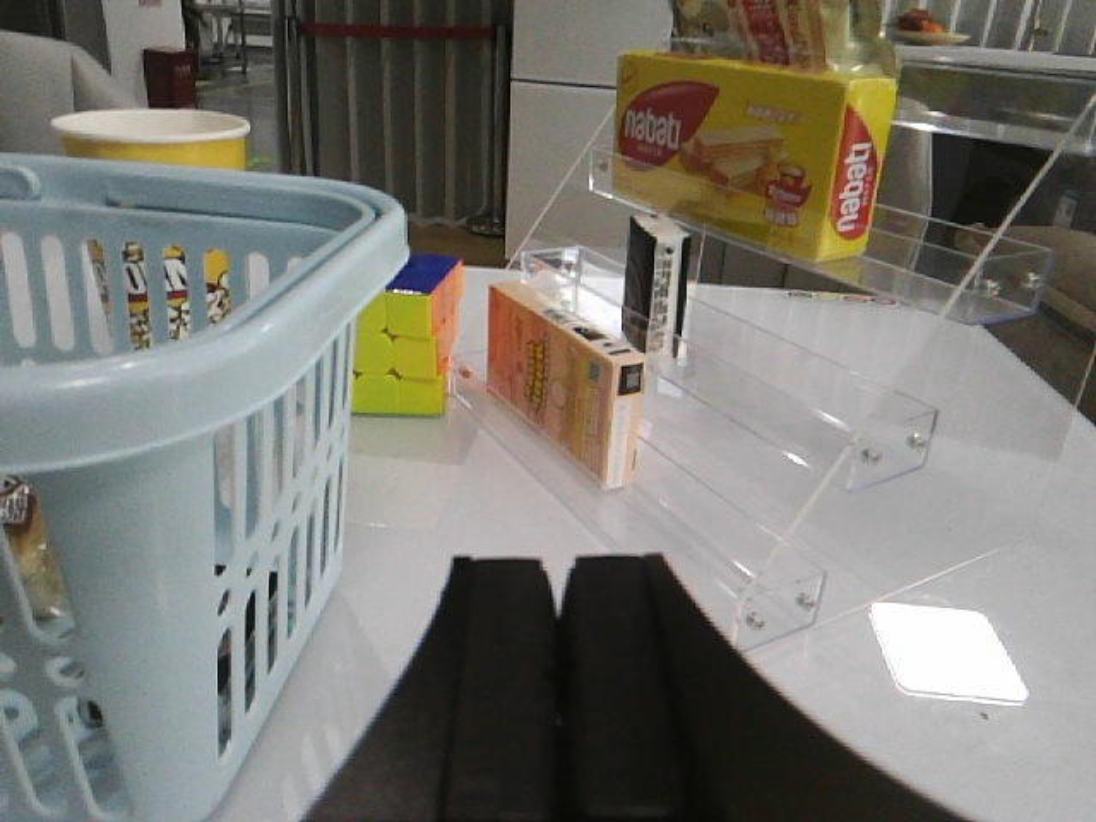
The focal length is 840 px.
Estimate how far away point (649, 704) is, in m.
0.084
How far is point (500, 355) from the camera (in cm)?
58.5
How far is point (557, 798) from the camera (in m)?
0.076
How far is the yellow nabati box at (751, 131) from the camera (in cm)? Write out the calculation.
Physical size ≈ 9.2 cm
Endpoints: (740, 235), (759, 64)
Apparent size = √((759 − 740)² + (235 − 64)²) = 172 px
Depth = focal length × physical size ÷ apparent size = 840 × 9.2 ÷ 172 = 44.9 cm
